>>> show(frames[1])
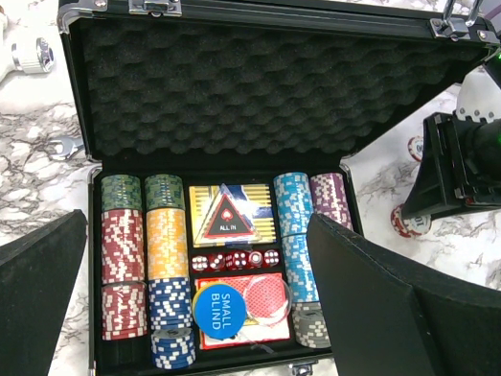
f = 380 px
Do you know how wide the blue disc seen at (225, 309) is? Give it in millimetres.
51

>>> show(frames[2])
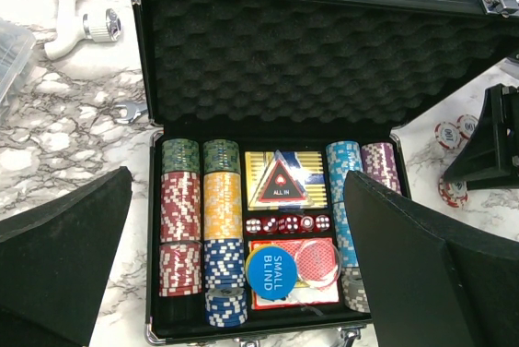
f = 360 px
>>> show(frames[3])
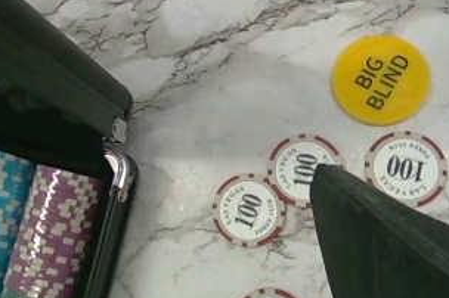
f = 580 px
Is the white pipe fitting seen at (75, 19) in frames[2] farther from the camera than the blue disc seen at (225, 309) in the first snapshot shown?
Yep

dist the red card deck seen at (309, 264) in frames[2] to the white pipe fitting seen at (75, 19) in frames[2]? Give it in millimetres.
387

